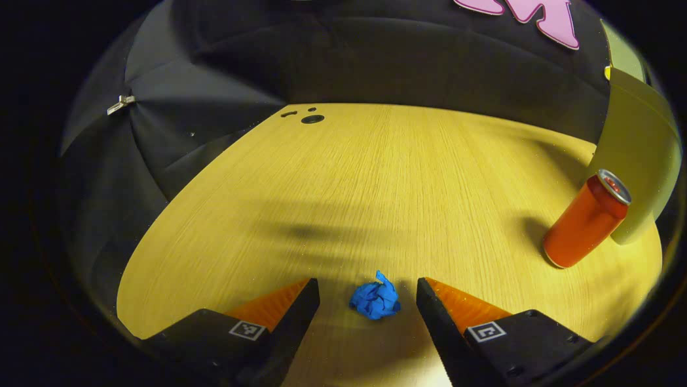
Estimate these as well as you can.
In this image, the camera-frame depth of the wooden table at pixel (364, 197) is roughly 24.6 cm.
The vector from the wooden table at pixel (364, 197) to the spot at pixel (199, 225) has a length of 21.5 cm.
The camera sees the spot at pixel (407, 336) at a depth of 12.1 cm.
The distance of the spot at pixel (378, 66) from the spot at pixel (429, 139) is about 23.5 cm.
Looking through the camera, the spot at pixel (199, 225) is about 21.9 cm away.
